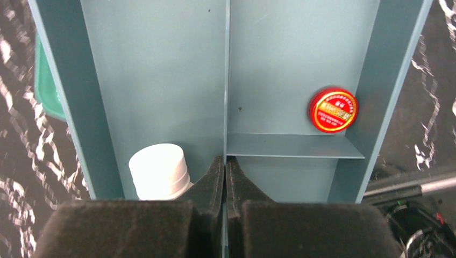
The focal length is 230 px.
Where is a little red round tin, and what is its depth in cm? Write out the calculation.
Position in the image: (333, 108)
Opposite edges: (309, 110), (357, 110)
Span in pixels = 357 - 309 = 48 px
Real span ≈ 2.5 cm
Distance from the camera = focal length · real span / span in pixels = 230 · 2.5 / 48 = 12.0 cm
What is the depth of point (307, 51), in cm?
12.0
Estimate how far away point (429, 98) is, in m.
0.311
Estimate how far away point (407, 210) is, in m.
0.326
